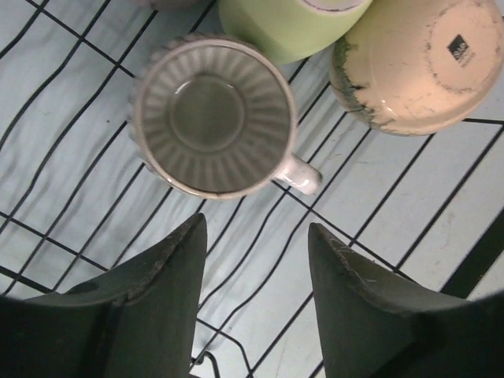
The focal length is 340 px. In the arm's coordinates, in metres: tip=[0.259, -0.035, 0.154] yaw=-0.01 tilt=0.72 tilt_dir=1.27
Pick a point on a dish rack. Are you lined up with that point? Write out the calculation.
Dish rack: pixel (47, 205)
Going straight down, the gripper lands at: (215, 178)
Offset right in the image ≈ -0.132 m
Offset up in the image ≈ -0.016 m
Image right, in the arm's axes = (cos(yaw), sin(yaw)) = (cos(-0.01), sin(-0.01)) = (1.000, -0.010)
Image up, in the arm's axes = (-sin(yaw), cos(yaw)) = (0.010, 1.000)
Move = offset right · image right + offset up · image up = -0.132 · (1.000, -0.010) + (-0.016) · (0.010, 1.000) = (-0.132, -0.015) m
New position = tip + move = (0.259, -0.035) + (-0.132, -0.015) = (0.127, -0.050) m
Length of the move = √((-0.132)² + (-0.015)²) = 0.133 m
Lined up (within 0.02 m)? 0.133 ≥ 0.02, so no
